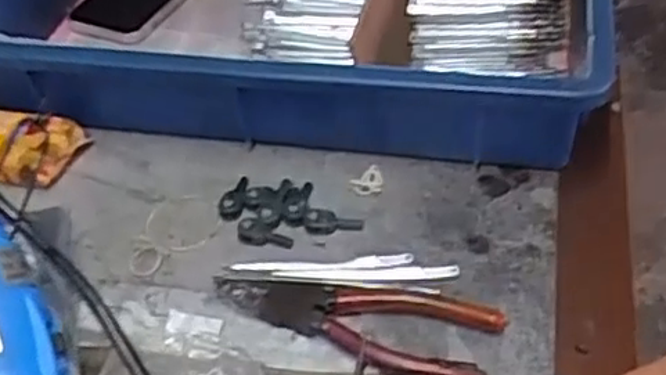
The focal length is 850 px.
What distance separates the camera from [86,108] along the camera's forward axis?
0.559 m

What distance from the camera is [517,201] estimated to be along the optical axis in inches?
19.81

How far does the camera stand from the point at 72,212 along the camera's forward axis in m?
0.527

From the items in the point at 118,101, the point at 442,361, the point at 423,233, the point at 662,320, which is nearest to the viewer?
the point at 442,361

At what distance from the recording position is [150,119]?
55.4 centimetres

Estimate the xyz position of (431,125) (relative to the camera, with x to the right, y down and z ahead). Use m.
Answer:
(0.057, -0.037, 0.499)

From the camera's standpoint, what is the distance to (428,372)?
424 millimetres

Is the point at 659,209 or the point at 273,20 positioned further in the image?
the point at 659,209

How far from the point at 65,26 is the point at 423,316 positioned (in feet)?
1.233

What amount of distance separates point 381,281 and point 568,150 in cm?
13.2

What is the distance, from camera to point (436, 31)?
0.579 meters

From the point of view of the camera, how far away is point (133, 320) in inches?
18.29

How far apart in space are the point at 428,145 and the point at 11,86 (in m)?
0.279

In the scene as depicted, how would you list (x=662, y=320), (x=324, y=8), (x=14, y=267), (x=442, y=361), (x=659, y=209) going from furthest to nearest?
(x=659, y=209)
(x=662, y=320)
(x=324, y=8)
(x=442, y=361)
(x=14, y=267)

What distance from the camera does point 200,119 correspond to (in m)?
0.539

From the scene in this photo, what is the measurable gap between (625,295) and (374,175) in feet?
0.514

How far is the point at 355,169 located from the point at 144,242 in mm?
137

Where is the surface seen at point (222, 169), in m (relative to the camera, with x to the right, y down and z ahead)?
(-0.072, -0.012, 0.546)

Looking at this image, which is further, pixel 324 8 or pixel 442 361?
pixel 324 8

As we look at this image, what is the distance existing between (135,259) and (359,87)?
0.542ft

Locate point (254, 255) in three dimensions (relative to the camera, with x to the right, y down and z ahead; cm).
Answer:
(-4.6, 3.9, 49.2)

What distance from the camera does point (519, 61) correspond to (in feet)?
1.860

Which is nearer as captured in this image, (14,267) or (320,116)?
(14,267)
